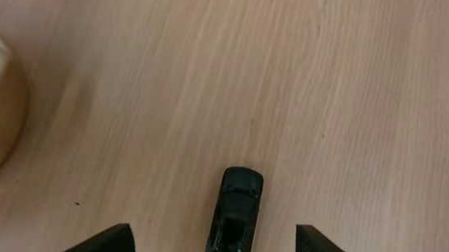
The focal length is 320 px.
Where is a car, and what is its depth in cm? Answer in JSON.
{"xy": [234, 220], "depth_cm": 19.7}
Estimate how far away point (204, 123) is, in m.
0.23
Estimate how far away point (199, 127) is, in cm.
22.8
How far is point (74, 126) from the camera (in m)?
0.22
